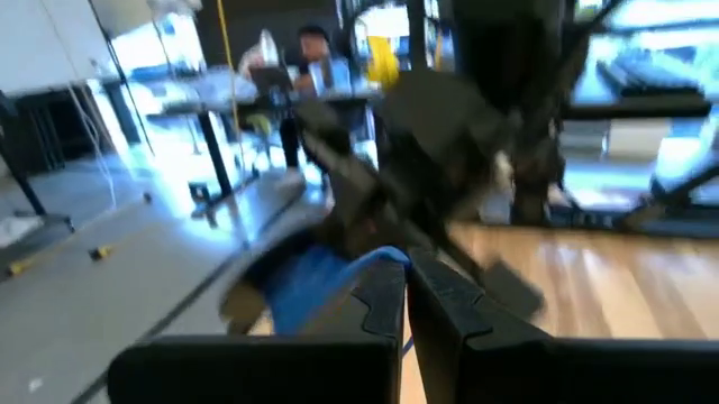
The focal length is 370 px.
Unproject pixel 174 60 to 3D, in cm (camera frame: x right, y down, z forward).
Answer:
(-202.4, -157.2, 388.5)

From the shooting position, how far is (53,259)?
2.480m

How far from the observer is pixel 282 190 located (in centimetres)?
311.0

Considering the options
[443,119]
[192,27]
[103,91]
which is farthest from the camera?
[103,91]

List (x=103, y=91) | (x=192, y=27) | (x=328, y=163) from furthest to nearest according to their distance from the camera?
(x=103, y=91) > (x=192, y=27) > (x=328, y=163)

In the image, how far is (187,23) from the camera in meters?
3.681

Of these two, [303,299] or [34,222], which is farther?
[34,222]

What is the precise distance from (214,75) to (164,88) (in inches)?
13.96

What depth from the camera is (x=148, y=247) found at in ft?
8.140

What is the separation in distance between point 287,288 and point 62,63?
474.8 cm

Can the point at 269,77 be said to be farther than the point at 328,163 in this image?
Yes

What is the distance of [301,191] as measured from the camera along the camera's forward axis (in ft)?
10.084

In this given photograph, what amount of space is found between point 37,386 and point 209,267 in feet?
2.928

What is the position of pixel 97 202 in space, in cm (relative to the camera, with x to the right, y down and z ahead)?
(-244.0, -3.1, 331.0)

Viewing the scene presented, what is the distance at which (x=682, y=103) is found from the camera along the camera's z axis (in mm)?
826

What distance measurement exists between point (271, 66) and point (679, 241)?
7.689ft

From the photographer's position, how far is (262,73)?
244.1cm

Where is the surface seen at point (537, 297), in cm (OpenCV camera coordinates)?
(8.0, 4.2, 16.7)

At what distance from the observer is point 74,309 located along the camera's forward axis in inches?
76.72

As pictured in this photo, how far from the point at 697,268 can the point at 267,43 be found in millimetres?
3646

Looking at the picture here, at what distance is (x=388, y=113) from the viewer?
0.162m

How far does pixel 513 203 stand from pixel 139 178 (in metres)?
4.036
